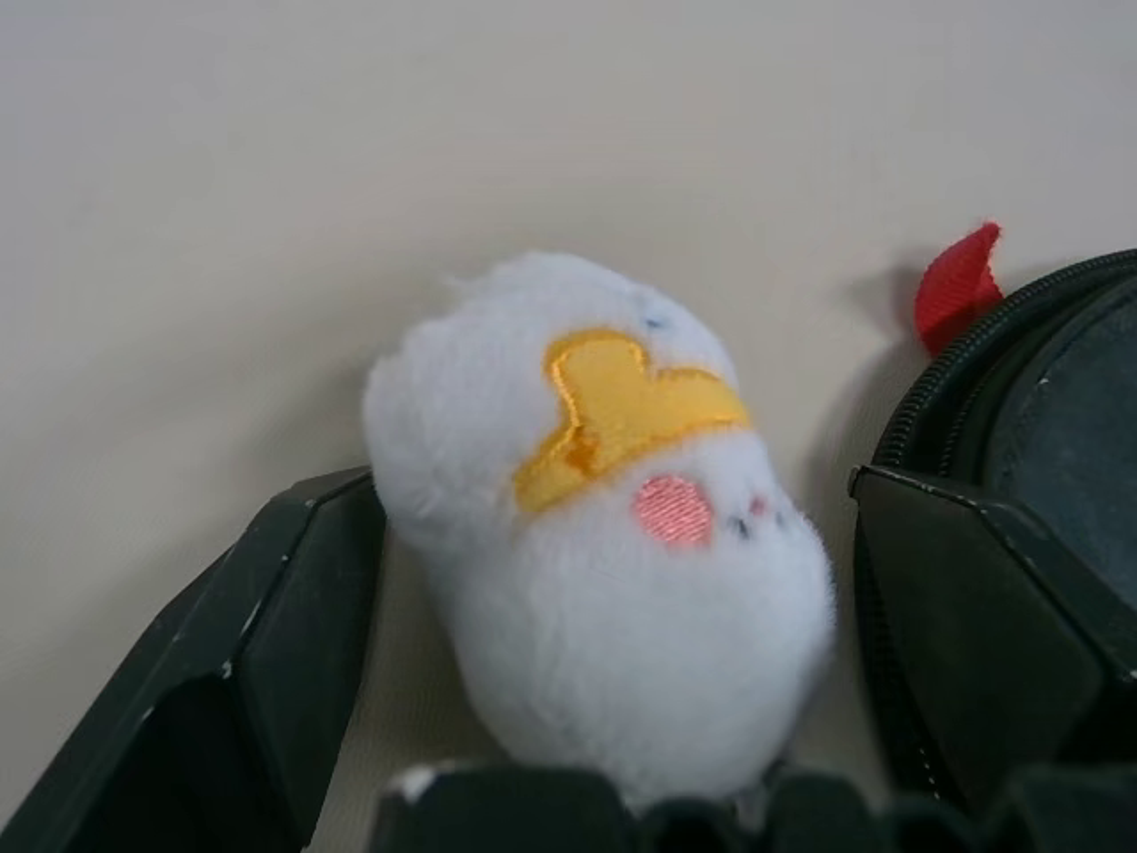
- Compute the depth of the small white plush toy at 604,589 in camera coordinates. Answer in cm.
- 7.2 centimetres
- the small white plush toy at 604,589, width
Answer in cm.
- 4.4 centimetres
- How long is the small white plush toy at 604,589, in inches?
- 2.7 inches
